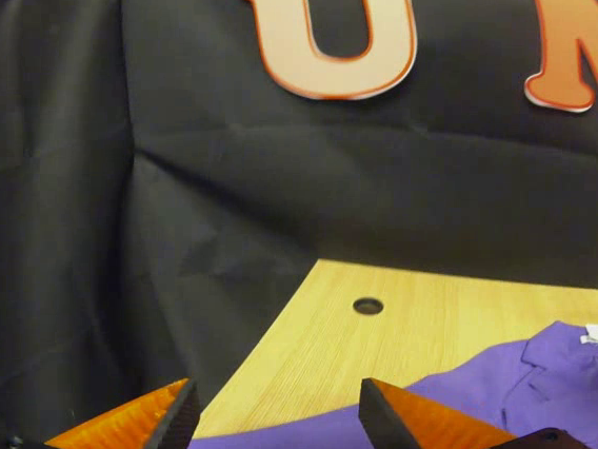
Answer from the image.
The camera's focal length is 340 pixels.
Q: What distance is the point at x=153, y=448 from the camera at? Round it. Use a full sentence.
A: The point at x=153, y=448 lies at roughly 8 centimetres from the camera.
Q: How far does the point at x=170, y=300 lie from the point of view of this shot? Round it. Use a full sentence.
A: Measured from the camera, the point at x=170, y=300 is 83 centimetres away.
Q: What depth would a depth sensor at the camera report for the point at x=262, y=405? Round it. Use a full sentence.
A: The distance between the lens and the point at x=262, y=405 is 37 centimetres.
